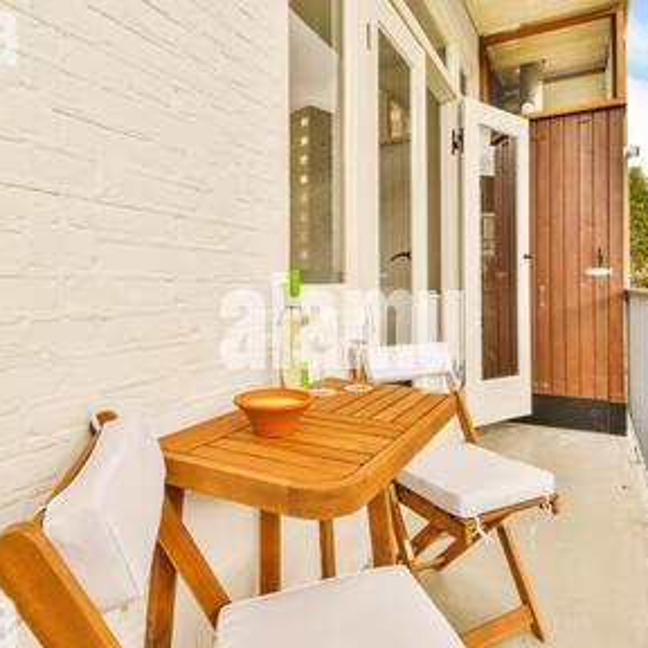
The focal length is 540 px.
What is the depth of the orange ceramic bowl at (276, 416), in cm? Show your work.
Endpoints: (234, 401), (310, 401)
True size ≈ 16.6 cm
Apparent size = 310 − 234 = 76 px
Distance = focal length × true size ÷ apparent size = 540 × 16.6 ÷ 76 = 117.9 cm
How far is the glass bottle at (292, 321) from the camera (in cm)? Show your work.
Endpoints: (294, 268), (294, 388)
True size ≈ 34.4 cm
Apparent size = 388 − 268 = 120 px
Distance = focal length × true size ÷ apparent size = 540 × 34.4 ÷ 120 = 154.8 cm
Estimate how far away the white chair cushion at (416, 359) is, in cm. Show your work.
Endpoints: (368, 366), (453, 359)
True size ≈ 34.8 cm
Apparent size = √((453 − 368)² + (366 − 359)²) = 85 px
Distance = focal length × true size ÷ apparent size = 540 × 34.8 ÷ 85 = 221.1 cm
